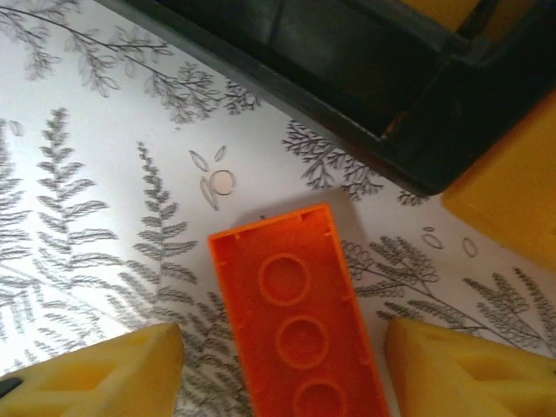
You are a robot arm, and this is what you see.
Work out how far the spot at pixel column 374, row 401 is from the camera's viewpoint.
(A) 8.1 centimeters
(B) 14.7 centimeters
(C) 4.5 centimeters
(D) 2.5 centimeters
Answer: (A)
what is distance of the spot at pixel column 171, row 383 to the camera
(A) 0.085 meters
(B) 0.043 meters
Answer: (A)
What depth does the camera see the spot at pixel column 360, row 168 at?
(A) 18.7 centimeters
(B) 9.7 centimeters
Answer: (B)
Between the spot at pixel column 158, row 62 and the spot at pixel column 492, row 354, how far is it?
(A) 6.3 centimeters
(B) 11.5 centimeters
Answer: (B)
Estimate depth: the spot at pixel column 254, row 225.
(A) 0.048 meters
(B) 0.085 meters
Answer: (B)
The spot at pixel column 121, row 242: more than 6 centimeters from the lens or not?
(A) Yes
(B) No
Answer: (A)
